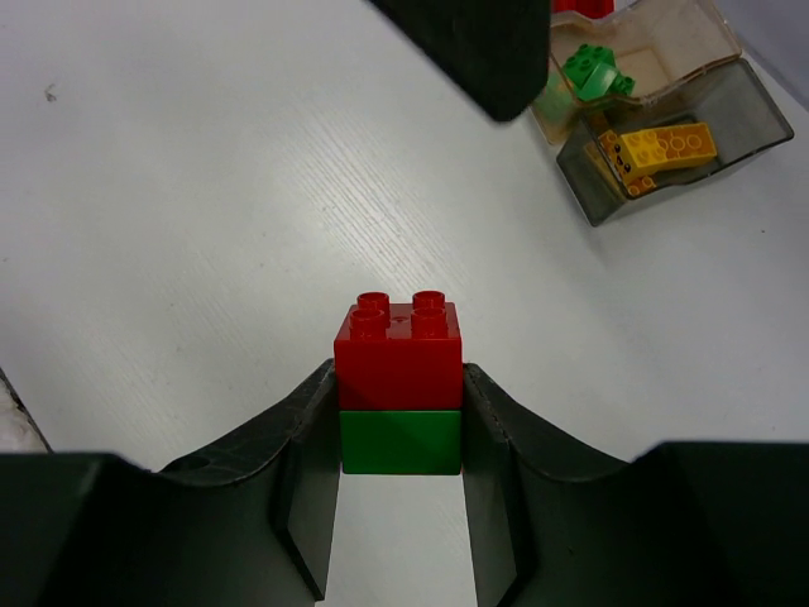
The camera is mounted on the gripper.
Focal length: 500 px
Question: Next: the green brick located at <383, 441> or the green lego located at <579, 66>, which is closer to the camera?
Answer: the green brick

Question: would the red lego located at <397, 350> be more than 7 centimetres across
(Y/N)
Answer: N

Question: depth from camera for the red lego located at <397, 350>
Roughly is fine. Spell it out.
Answer: twelve centimetres

Question: Distance between the green lego located at <579, 66> and the red lego located at <397, 350> please
Roughly is fine. Spell it out.
Answer: forty centimetres

